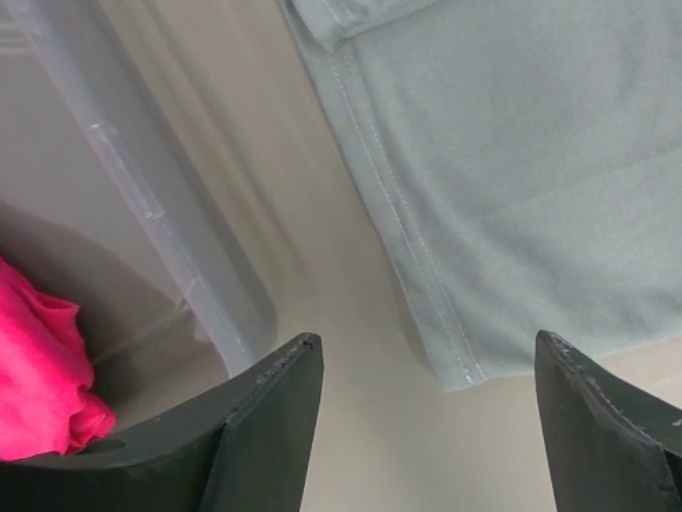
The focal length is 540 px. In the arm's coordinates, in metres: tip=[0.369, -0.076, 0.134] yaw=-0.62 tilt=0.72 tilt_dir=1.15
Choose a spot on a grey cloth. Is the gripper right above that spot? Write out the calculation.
Grey cloth: at (601, 141)
Where the gripper would land: (470, 277)
Offset right in the picture ≈ 0.057 m
Offset up in the picture ≈ 0.063 m
Picture right, in the arm's axes = (cos(yaw), sin(yaw)) = (cos(-0.62), sin(-0.62)) = (0.814, -0.581)
Picture up, in the arm's axes = (-sin(yaw), cos(yaw)) = (0.581, 0.814)
Move = offset right * picture right + offset up * picture up = 0.057 * (0.814, -0.581) + 0.063 * (0.581, 0.814) = (0.083, 0.018) m
New position = tip + move = (0.369, -0.076) + (0.083, 0.018) = (0.452, -0.058) m
Length of the move = sqrt(0.083^2 + 0.018^2) = 0.085 m
Lined up (within 0.02 m)? 0.085 >= 0.02, so no
